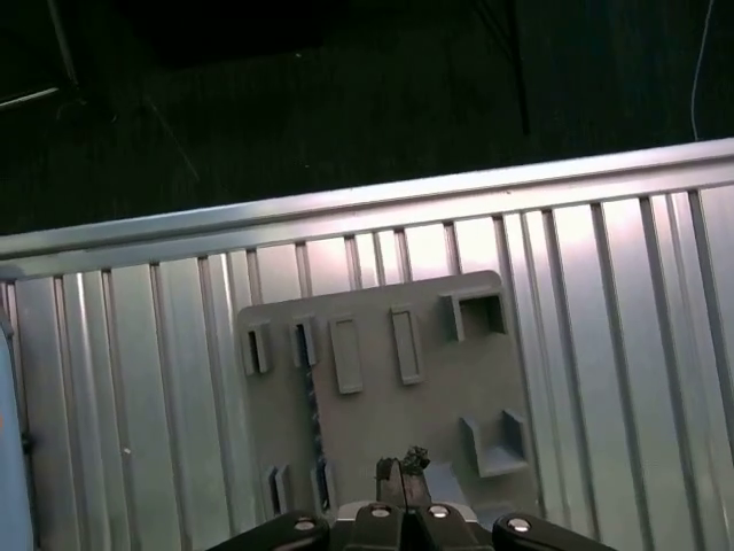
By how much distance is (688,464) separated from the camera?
355 millimetres

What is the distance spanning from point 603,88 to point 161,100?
3.780ft

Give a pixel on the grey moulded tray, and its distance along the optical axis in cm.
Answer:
[423, 403], 35.0 cm

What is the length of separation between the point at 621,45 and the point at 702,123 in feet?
0.964

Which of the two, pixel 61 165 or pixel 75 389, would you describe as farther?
pixel 61 165

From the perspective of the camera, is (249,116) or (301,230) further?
(249,116)

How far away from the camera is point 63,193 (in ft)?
3.795

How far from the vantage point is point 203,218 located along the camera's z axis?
0.361 metres

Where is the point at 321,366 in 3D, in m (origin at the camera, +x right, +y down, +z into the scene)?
(-0.034, 0.065, 0.351)

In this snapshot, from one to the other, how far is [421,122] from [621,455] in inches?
38.33

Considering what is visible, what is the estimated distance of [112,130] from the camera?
116.3 centimetres

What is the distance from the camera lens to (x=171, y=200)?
1155 mm

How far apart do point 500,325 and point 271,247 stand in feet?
0.607

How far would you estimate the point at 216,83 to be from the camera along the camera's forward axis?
1.173 m

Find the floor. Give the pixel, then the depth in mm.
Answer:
(344,92), 1168 mm

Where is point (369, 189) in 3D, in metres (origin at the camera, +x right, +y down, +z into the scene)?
(0.004, -0.073, 0.363)

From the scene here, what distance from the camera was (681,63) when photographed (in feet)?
3.884

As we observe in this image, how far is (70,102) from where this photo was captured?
3.779 feet
